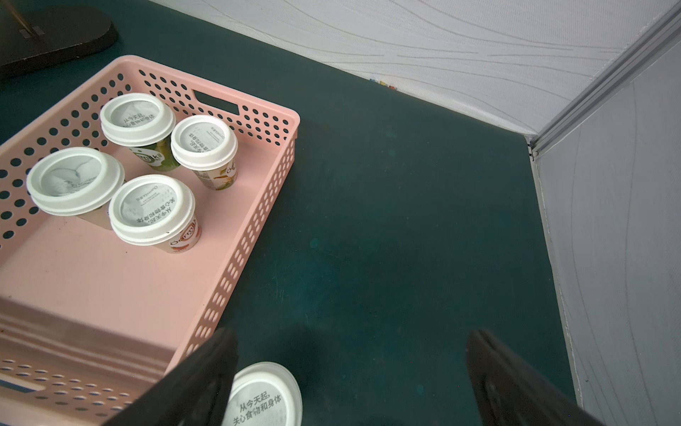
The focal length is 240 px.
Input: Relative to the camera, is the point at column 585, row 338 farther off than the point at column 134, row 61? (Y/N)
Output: Y
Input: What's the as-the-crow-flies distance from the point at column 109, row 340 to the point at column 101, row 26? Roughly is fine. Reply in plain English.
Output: Roughly 20 in in a straight line.
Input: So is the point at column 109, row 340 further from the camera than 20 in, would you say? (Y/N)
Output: N
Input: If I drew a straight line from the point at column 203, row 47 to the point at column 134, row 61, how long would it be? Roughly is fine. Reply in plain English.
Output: Around 9 in.
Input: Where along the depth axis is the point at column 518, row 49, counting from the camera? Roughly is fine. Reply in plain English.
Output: Around 18 in.
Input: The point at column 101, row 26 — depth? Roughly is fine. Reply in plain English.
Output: Estimated at 17 in.
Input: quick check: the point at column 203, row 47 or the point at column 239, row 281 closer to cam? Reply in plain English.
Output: The point at column 239, row 281, by the look of it.
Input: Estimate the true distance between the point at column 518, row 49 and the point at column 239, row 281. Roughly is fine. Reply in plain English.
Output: They're about 24 in apart.
